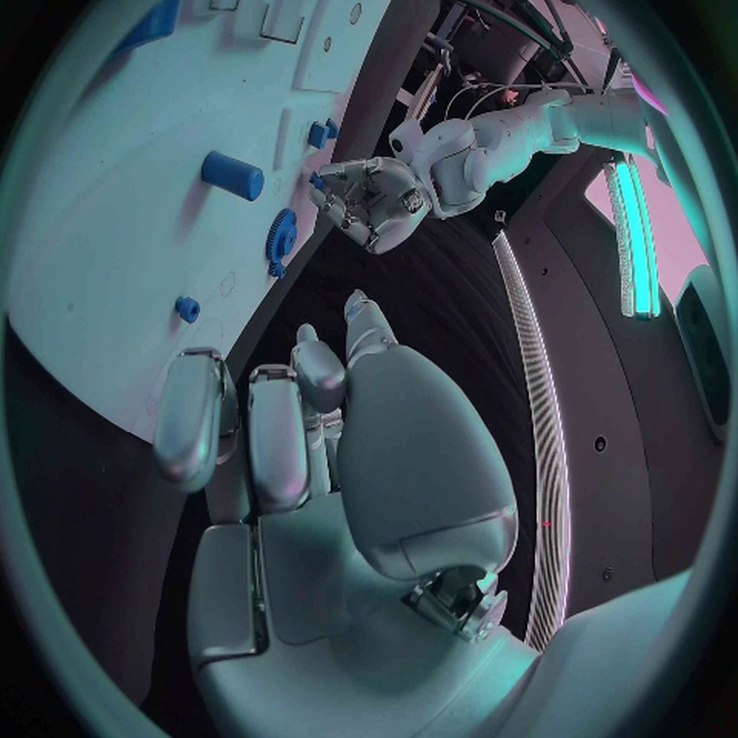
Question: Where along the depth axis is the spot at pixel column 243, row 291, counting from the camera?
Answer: about 22.0 cm

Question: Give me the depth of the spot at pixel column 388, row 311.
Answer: about 88.5 cm

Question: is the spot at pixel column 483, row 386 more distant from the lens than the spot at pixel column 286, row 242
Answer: yes

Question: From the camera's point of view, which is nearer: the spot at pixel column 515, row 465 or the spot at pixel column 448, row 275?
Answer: the spot at pixel column 515, row 465

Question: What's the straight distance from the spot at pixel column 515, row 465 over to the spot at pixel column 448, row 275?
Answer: about 107.1 cm

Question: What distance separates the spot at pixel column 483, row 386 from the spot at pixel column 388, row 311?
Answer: about 67.5 cm

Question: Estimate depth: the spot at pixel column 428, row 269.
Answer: about 118.5 cm

